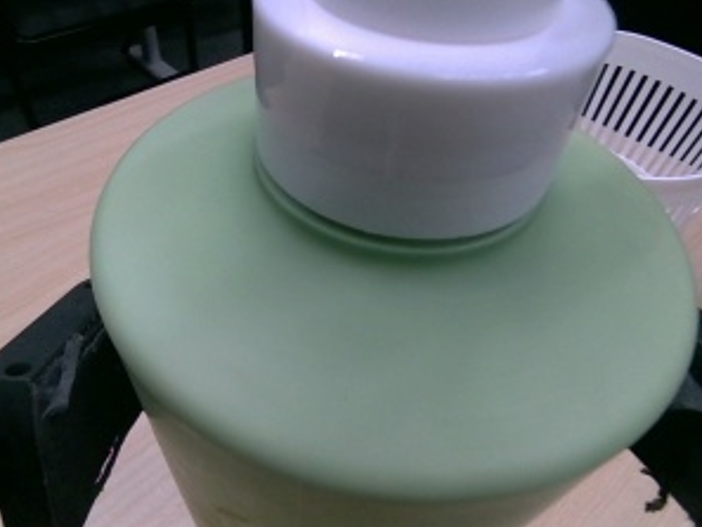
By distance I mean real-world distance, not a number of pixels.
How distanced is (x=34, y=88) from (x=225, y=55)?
0.622 metres

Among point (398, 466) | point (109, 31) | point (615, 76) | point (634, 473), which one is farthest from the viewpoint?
point (109, 31)

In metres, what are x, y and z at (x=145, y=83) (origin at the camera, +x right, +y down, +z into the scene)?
(-0.657, -0.573, 1.597)

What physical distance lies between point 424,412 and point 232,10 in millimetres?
2269

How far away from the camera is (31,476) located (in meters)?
0.062

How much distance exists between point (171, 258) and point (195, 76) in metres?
0.443

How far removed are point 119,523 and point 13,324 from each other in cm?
12.7

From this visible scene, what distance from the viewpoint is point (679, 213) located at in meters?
0.241

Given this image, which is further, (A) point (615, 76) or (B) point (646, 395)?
(A) point (615, 76)

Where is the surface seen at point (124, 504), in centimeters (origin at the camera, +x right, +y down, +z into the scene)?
(-9.5, 10.1, 20.6)

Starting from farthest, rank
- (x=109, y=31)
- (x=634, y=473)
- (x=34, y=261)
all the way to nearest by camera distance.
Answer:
(x=109, y=31)
(x=34, y=261)
(x=634, y=473)

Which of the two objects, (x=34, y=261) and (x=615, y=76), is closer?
(x=34, y=261)

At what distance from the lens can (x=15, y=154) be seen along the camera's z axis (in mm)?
359

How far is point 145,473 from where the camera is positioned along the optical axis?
216 mm

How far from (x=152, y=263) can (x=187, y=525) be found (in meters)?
0.183

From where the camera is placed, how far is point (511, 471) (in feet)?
0.168

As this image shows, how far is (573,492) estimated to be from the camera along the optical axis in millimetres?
231

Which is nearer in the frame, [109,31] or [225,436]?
[225,436]

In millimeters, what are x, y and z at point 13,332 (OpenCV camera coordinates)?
(-179, 36, 258)

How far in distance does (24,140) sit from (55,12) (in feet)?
2.711

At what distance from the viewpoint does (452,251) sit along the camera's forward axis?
6.3 centimetres

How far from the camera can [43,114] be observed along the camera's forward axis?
143.4cm

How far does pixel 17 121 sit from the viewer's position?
4.535 feet
